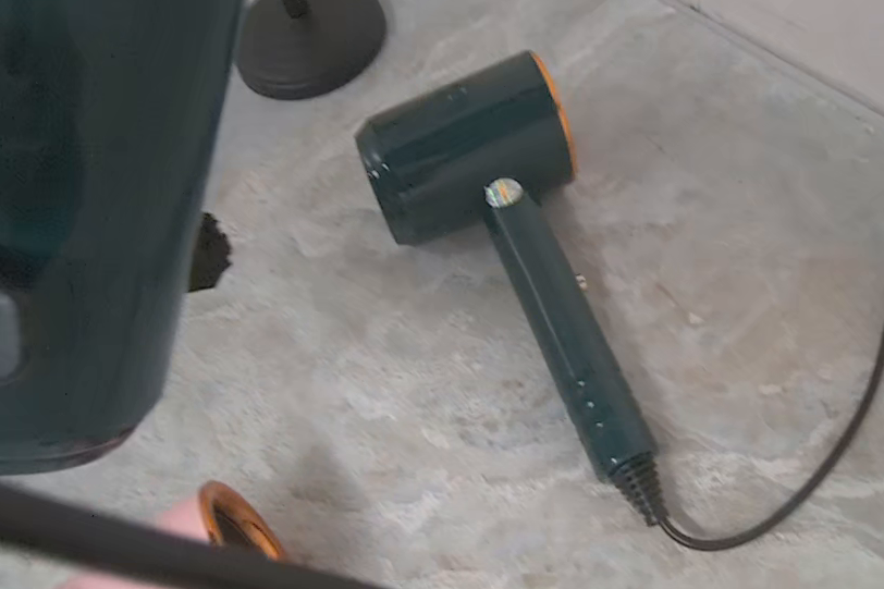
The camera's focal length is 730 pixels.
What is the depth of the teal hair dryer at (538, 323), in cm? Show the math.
Physical size ≈ 22.0 cm
Endpoints: (443, 86), (602, 481)
Apparent size = √((602 - 443)² + (481 - 86)²) = 426 px
Depth = focal length · physical size / apparent size = 730 · 22.0 / 426 = 37.7 cm
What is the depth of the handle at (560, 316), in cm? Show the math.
Physical size ≈ 16.1 cm
Endpoints: (499, 180), (626, 461)
Apparent size = √((626 - 499)² + (461 - 180)²) = 308 px
Depth = focal length · physical size / apparent size = 730 · 16.1 / 308 = 38.2 cm
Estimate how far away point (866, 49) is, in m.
0.455
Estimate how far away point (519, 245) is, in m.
0.396
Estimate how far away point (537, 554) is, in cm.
35.9
